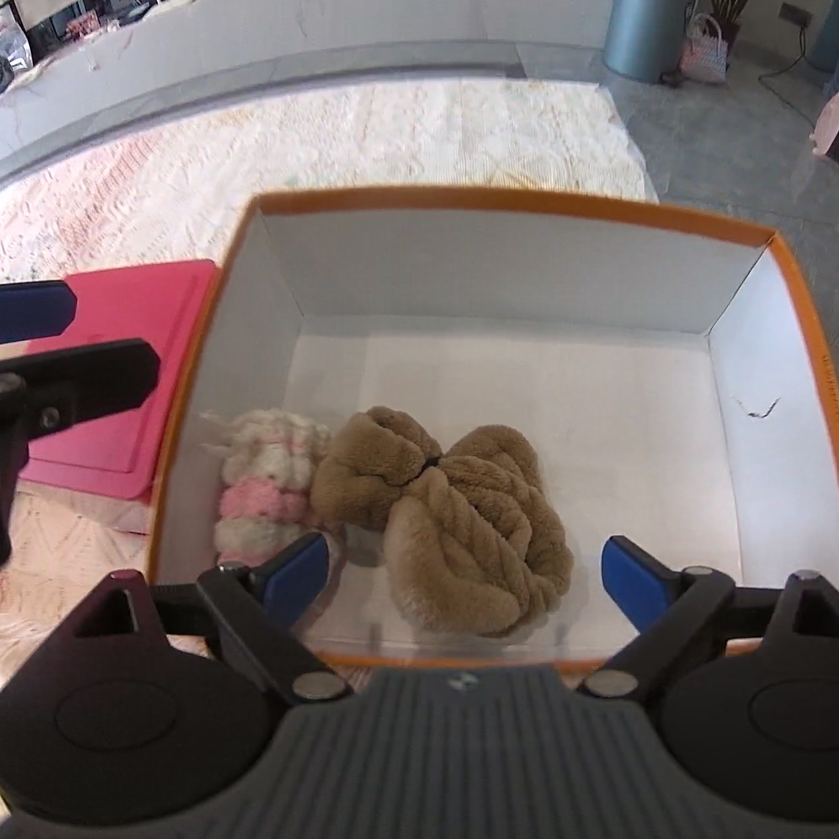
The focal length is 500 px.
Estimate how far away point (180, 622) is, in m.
0.074
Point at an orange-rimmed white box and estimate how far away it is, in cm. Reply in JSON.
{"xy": [653, 346], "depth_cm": 32.4}
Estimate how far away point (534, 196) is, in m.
0.226
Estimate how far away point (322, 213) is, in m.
0.232
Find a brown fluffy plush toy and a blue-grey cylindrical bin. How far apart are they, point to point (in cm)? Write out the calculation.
Brown fluffy plush toy: pixel (476, 552), depth ≈ 20.6 cm
Blue-grey cylindrical bin: pixel (646, 31), depth ≈ 105.4 cm
Offset across the image ≈ 132.0 cm
Depth offset = 105.4 − 20.6 = 84.8 cm
Total distance = √(offset across the image² + depth offset²) = √(132.0² + 84.8²) = 156.9 cm
